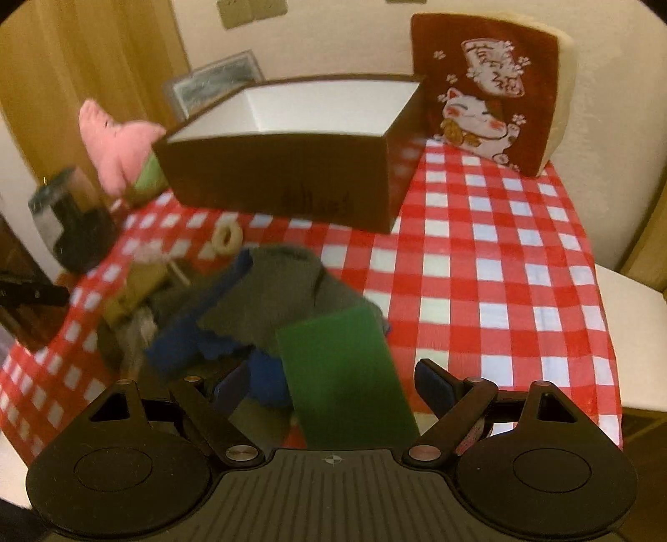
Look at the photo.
- depth reading for point (347, 401): 18.0 cm
- point (339, 307) range from camera: 24.8 cm
- point (101, 212) depth estimate: 38.3 cm
